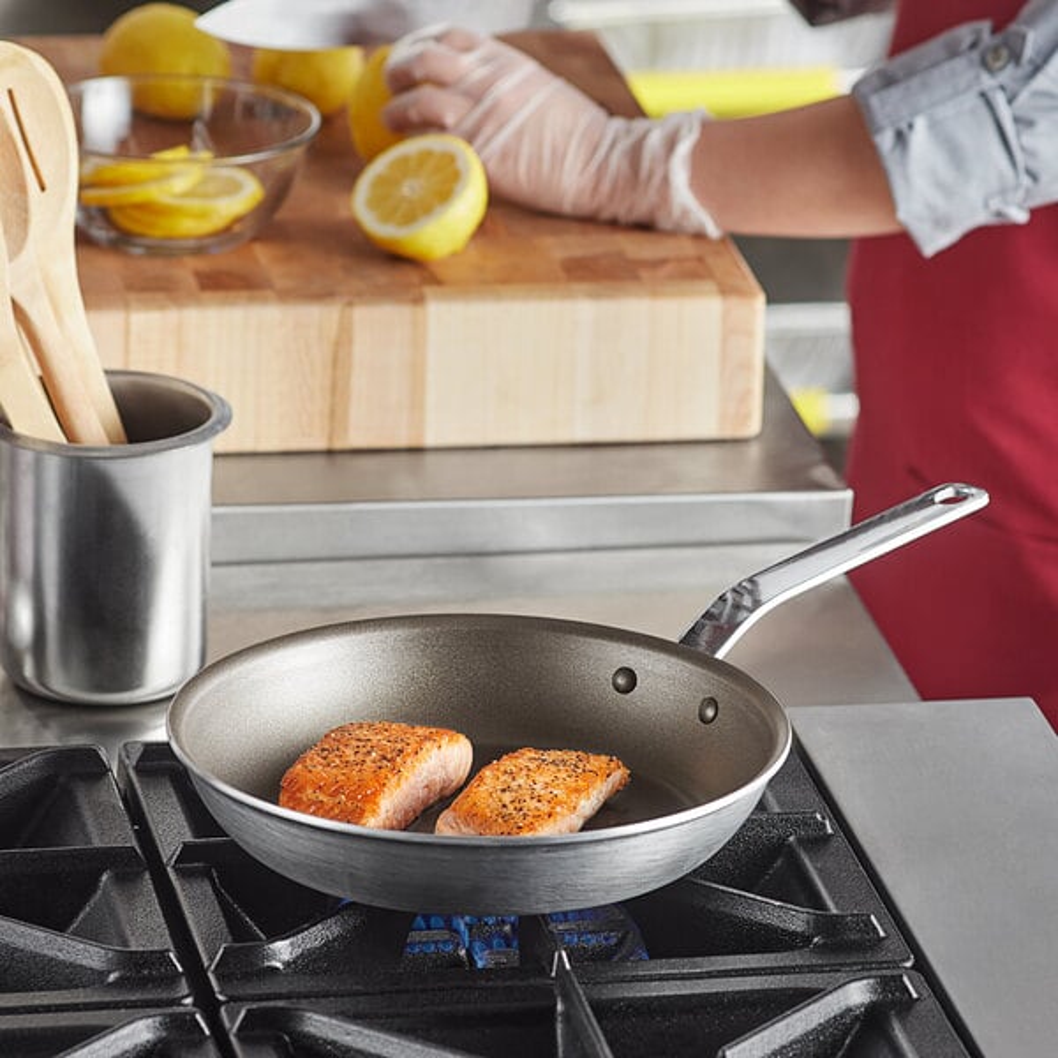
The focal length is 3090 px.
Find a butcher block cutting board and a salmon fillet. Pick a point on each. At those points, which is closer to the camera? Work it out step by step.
Butcher block cutting board: pixel (441, 318), depth ≈ 159.3 cm
Salmon fillet: pixel (376, 773), depth ≈ 118.1 cm
Compare the depths: 118.1 < 159.3
Answer: salmon fillet
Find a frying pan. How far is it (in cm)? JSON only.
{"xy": [506, 711], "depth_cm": 125.9}
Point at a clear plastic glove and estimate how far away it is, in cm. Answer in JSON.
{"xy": [545, 133], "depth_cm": 176.3}
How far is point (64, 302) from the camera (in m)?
1.296
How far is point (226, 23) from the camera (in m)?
1.730
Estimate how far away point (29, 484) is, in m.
1.303
